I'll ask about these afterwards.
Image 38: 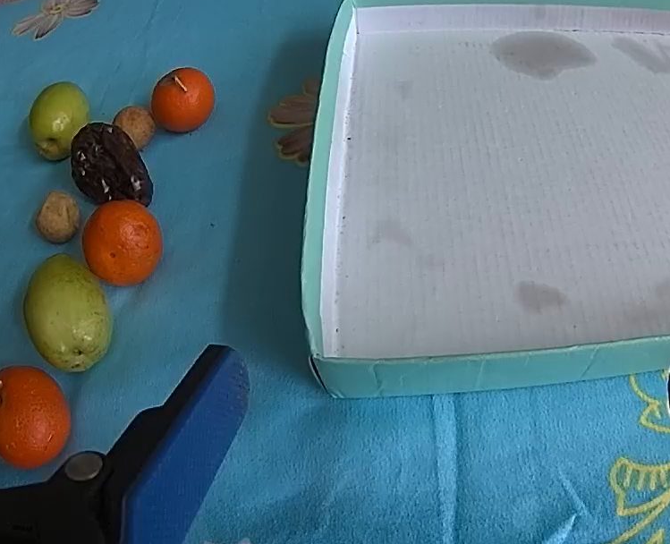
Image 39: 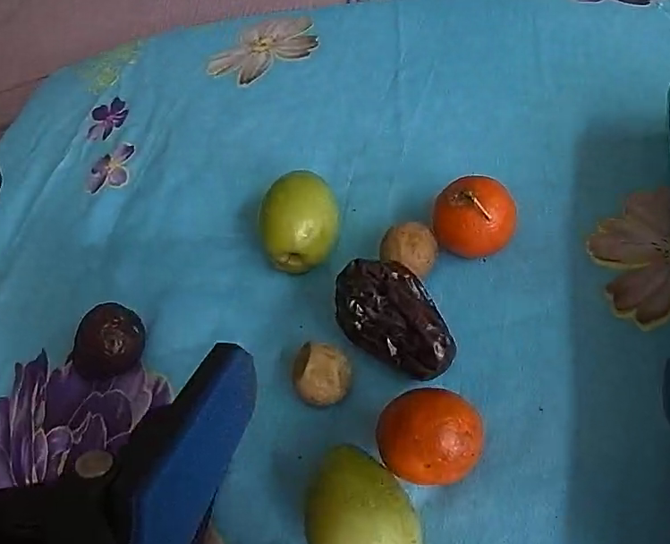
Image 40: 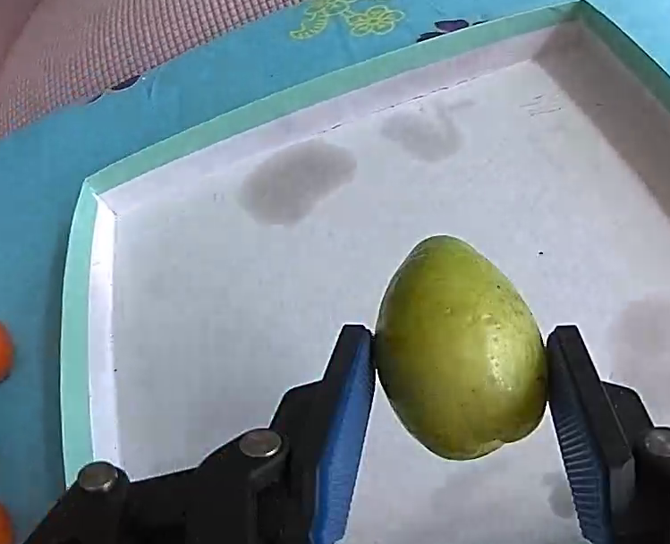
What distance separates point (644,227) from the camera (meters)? about 0.200 metres
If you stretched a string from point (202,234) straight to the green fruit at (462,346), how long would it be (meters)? about 0.190 metres
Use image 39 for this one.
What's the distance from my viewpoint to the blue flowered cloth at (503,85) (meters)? about 0.283 metres
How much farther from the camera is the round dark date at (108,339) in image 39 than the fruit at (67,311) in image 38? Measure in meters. 0.051 metres
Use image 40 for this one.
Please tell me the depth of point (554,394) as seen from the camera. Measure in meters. about 0.106 metres
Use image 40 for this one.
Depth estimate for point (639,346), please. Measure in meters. about 0.179 metres
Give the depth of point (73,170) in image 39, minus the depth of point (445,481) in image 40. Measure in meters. 0.193 metres
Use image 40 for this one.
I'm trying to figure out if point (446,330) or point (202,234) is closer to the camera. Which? point (446,330)
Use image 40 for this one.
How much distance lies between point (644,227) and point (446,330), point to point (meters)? about 0.142 metres
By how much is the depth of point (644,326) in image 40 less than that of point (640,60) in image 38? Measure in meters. 0.086 metres
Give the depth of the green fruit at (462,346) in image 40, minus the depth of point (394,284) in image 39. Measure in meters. -0.096 metres
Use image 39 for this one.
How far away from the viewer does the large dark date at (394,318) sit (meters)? about 0.202 metres
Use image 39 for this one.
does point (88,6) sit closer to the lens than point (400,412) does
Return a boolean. false
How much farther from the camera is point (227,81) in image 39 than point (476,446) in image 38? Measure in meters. 0.197 metres
